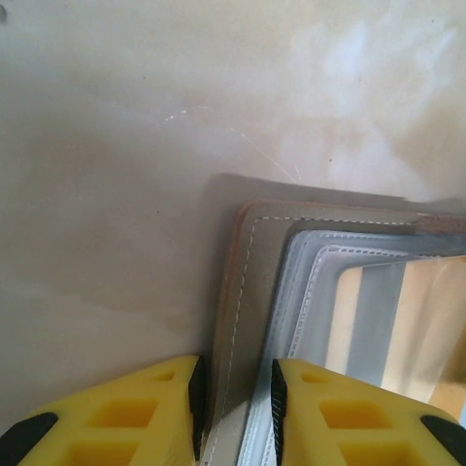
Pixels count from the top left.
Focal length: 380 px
**Question:** Approach-axis distance from fingertips to the tan-silver card @ x=417, y=321, please.
**Answer:** ~21 millimeters

**Question:** need to line the fingers up with the tan-silver card @ x=417, y=321, which way, left or right?
**Answer:** right

